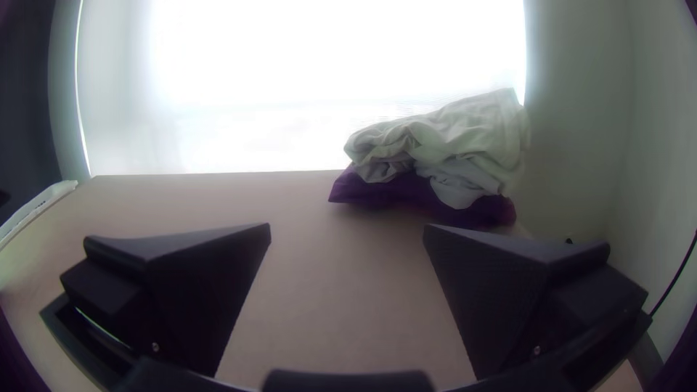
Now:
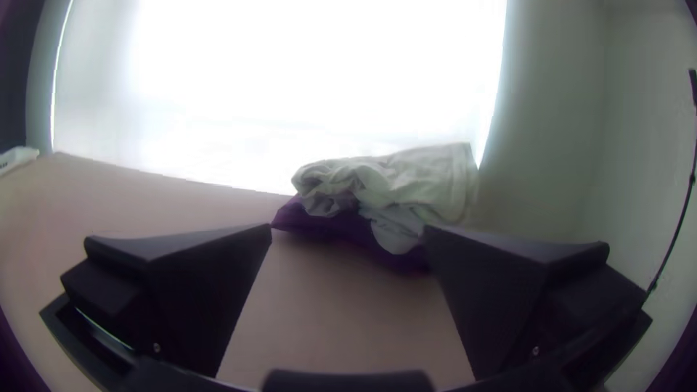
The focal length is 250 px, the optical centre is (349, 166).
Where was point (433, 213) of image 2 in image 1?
[491, 161]
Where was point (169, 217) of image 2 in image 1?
[222, 210]
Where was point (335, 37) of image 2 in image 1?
[356, 8]
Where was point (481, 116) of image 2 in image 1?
[515, 65]
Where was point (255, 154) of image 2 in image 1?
[299, 136]
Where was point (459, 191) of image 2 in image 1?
[512, 135]
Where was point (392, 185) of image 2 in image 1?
[446, 138]
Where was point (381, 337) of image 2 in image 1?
hidden
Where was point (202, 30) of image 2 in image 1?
[221, 28]
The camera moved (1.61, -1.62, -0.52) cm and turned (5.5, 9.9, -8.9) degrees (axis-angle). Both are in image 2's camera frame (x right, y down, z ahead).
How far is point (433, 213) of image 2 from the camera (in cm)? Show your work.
Same point in image 1: (491, 161)
Lens distortion: too large to triangulate
Depth by eye: about 30.2 cm
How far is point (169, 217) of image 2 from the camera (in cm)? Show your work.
Same point in image 1: (222, 210)
Lens distortion: too large to triangulate
Depth by eye: about 34.8 cm
